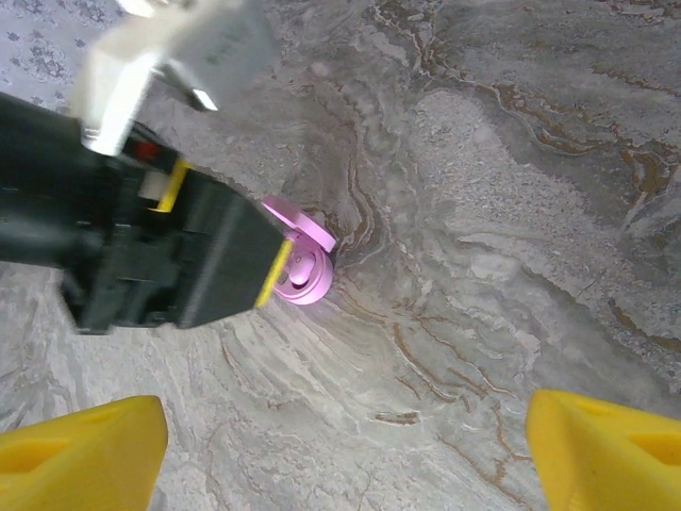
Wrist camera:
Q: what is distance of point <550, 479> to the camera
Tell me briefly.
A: Depth: 8.5 centimetres.
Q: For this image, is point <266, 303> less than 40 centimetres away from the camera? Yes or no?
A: Yes
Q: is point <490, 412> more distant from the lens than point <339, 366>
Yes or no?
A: No
